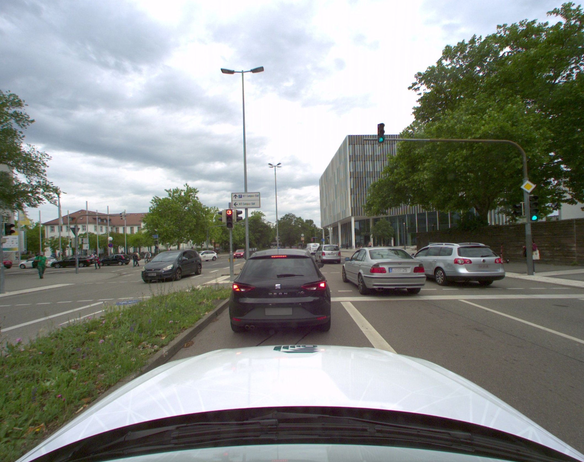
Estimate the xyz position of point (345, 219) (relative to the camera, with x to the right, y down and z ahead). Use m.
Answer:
(14.76, -3.10, 74.43)

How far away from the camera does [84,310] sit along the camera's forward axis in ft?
23.0

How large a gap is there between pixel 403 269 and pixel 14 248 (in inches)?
2106

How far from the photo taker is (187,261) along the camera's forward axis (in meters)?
15.3

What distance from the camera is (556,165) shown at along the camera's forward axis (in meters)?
19.1

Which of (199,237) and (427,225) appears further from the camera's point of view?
(427,225)

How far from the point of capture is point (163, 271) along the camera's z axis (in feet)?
45.5

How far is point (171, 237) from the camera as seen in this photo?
4106 centimetres

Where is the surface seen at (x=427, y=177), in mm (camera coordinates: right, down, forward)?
(7621, -2938, 15266)

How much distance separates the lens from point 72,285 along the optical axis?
47.7 feet

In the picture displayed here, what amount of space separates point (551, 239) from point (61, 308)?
2156 cm

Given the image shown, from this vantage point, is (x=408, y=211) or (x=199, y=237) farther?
(x=408, y=211)

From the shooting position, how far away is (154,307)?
521 cm

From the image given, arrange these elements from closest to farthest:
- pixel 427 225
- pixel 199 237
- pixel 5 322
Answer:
1. pixel 5 322
2. pixel 199 237
3. pixel 427 225

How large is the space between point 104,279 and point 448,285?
19765 millimetres

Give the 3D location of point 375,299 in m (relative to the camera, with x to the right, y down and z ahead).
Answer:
(2.22, 1.80, 7.01)

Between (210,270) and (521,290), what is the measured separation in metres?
17.4

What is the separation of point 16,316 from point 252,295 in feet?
23.4

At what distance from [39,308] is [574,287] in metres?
16.8

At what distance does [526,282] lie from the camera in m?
9.79

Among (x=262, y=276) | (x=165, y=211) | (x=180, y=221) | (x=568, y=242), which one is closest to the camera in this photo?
(x=262, y=276)

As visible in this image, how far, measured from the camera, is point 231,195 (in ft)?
53.6

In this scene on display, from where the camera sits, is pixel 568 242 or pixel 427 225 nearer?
pixel 568 242
